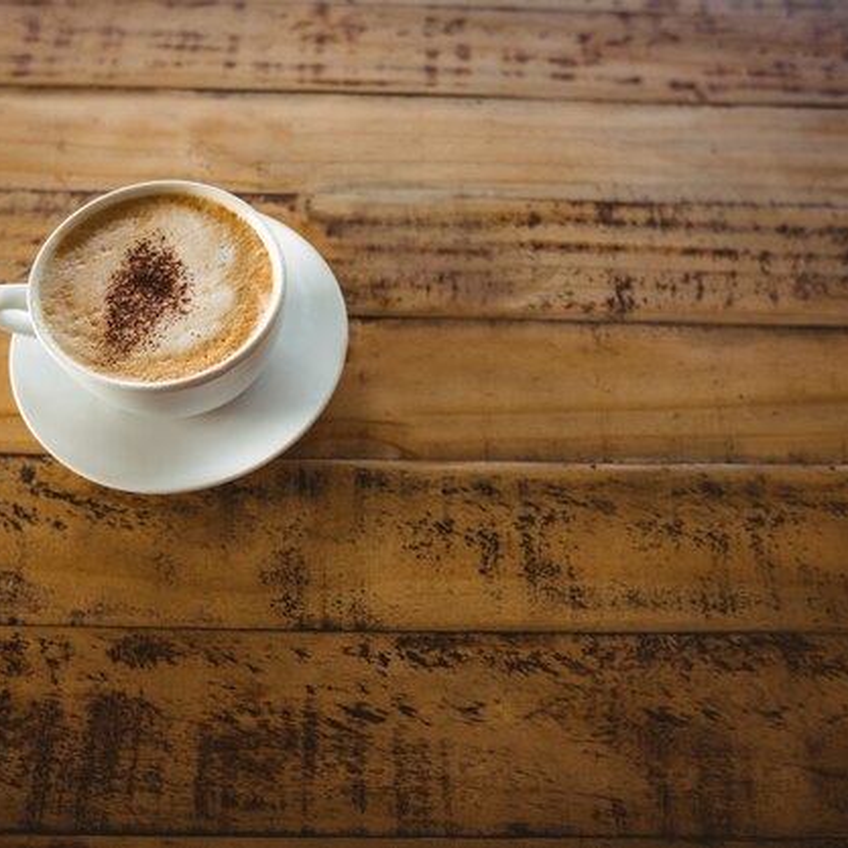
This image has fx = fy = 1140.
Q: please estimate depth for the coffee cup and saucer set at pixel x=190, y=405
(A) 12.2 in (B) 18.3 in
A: (B) 18.3 in
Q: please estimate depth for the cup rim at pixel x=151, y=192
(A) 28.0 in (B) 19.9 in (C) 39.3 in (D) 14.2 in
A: (B) 19.9 in
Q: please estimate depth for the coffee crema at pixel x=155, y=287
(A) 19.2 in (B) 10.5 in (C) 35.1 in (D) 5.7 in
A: (A) 19.2 in
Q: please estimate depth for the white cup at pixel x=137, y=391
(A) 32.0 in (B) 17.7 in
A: (B) 17.7 in
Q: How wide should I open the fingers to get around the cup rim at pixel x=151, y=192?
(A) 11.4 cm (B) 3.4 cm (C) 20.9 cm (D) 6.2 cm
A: (A) 11.4 cm
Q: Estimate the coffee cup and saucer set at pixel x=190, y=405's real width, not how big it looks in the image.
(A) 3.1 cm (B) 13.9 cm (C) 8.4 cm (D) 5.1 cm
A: (B) 13.9 cm
